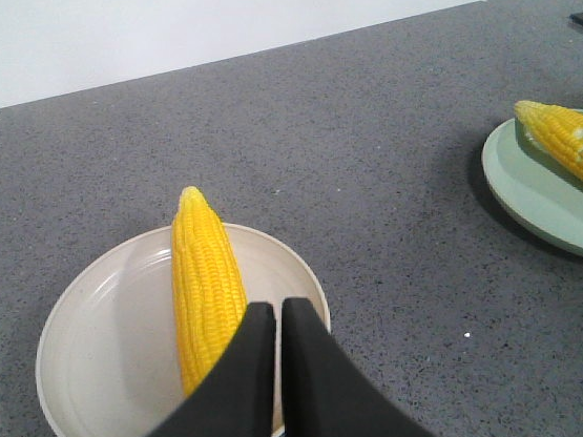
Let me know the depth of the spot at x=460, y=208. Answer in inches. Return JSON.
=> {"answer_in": 18.5}
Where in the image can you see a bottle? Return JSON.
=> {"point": null}
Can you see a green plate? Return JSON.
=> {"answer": true}
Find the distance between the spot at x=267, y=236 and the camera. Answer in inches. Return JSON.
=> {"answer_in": 16.3}
